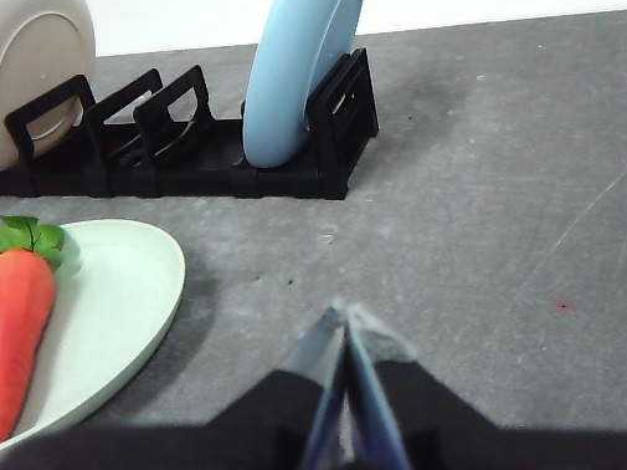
The distance from the camera to the plate @ (116, 300) is 0.37 meters.
Of the two, the carrot @ (6, 337) and the surface at (440, 158), the one nearest the camera is the carrot @ (6, 337).
The depth gap between the surface at (15, 327) and the farther surface at (543, 185) is 0.06 meters.
The estimated depth of the surface at (324, 302) from the camera is 0.33 meters.
The surface at (109, 77) is at a depth of 0.82 meters.
distance from the plate @ (116, 300) to the carrot @ (6, 337) is roughly 0.07 meters
